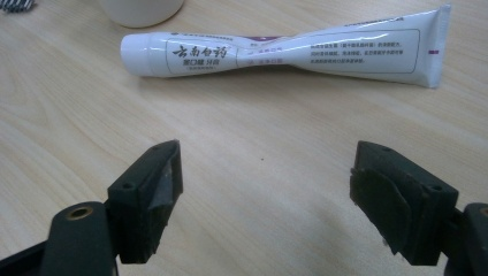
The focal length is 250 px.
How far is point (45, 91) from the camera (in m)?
0.182
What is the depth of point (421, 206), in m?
0.063
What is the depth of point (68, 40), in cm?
20.9
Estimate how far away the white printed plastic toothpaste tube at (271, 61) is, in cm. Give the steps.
Physical size ≈ 19.0 cm
Edges: (137, 74), (444, 45)
Apparent size = √((444 − 137)² + (74 − 45)²) = 308 px
Distance = focal length × physical size ÷ apparent size = 250 × 19.0 ÷ 308 = 15.4 cm
